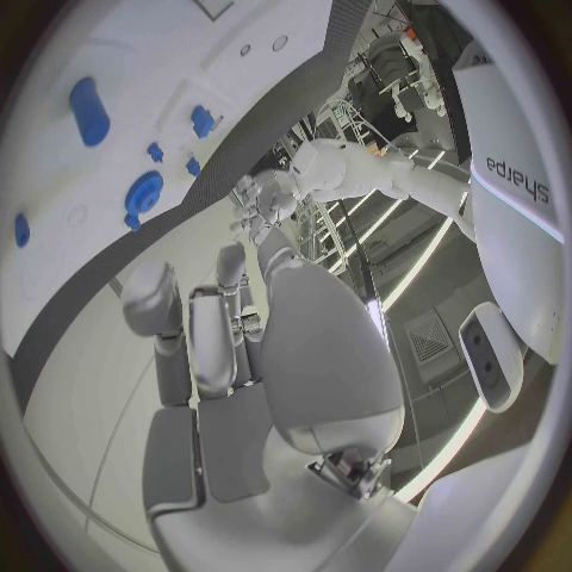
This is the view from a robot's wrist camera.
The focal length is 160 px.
The spot at column 168, row 237 from the gear at pixel column 143, row 192, distance, in centimetres? Answer: 102.5
Depth reading at the spot at column 412, row 321, in centimetres? Answer: 209.9
Please report the distance between the lens and the spot at column 411, row 290. Answer in centimetres. Answer: 224.2
How far apart are the spot at column 412, row 321 and the spot at column 411, row 290 in real space, point to point, in centimetres? Answer: 43.6
